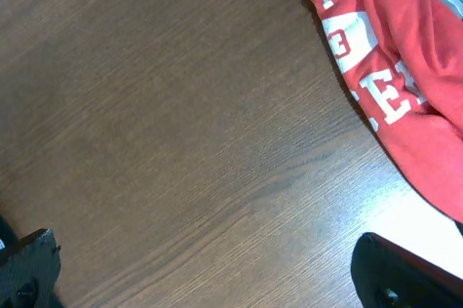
Q: What lateral correction lines the TCP up with the red garment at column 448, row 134? Give it in centimetres. Tell me briefly.
A: Roughly 22.9 cm to the right for the red garment.
Q: How far forward must the end effector still travel before its fingertips draw level with the red garment? Give it in centimetres. Tell me briefly.
A: Still 19.8 cm.
